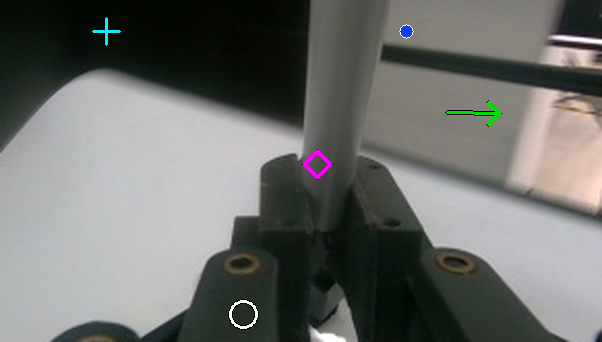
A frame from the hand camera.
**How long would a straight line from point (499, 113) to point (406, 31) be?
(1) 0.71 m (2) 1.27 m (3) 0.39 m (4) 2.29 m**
3

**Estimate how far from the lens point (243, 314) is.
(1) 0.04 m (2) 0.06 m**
2

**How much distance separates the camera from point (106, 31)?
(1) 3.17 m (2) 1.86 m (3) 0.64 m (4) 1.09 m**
4

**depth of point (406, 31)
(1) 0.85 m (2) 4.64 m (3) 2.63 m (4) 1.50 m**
4

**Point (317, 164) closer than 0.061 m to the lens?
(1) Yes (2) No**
2

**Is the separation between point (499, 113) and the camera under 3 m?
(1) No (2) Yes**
2

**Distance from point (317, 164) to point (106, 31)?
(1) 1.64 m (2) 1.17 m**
2

